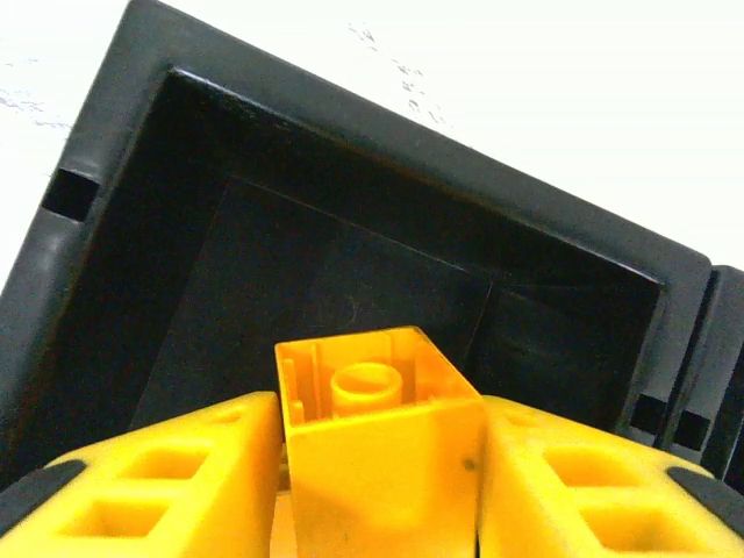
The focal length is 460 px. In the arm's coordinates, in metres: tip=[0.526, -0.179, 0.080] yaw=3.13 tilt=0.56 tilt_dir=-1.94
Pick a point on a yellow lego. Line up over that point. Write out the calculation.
Yellow lego: pixel (378, 430)
Going straight down, the gripper lands at: (375, 418)
Gap right in the picture ≈ -0.003 m
Gap up in the picture ≈ 0.003 m
Picture right, in the arm's axes = (cos(yaw), sin(yaw)) = (cos(3.13), sin(3.13)) = (-1.000, 0.012)
Picture up, in the arm's axes = (-sin(yaw), cos(yaw)) = (-0.012, -1.000)
Move = gap right · picture right + gap up · picture up = -0.003 · (-1.000, 0.012) + 0.003 · (-0.012, -1.000) = (0.003, -0.003) m
New position = tip + move = (0.526, -0.179) + (0.003, -0.003) = (0.529, -0.182) m
Distance to move = √(0.003² + (-0.003)²) = 0.004 m
Lined up to begin with (within 0.02 m)? 0.004 < 0.02, so yes
